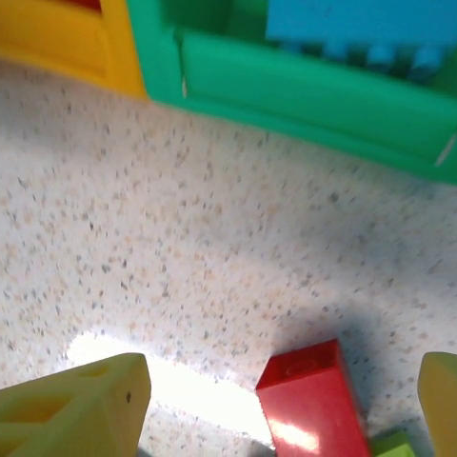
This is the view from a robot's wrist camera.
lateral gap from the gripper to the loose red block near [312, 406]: 1.1 centimetres right
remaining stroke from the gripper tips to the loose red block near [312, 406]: 2.1 centimetres
